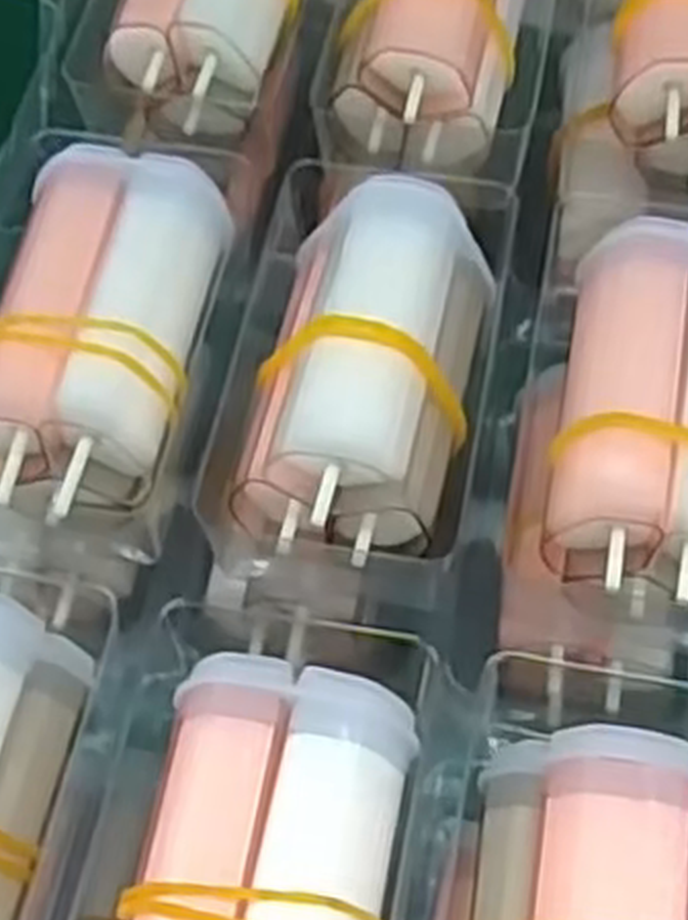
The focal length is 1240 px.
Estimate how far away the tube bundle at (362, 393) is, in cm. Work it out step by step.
Endpoints: (414, 176), (330, 544)
True size ≈ 6.7 cm
Size in pixels = sqrt((414 - 330)^2 + (544 - 176)^2) = 377 px
Depth = focal length * true size / size in pixels = 1240 * 6.7 / 377 = 22.0 cm
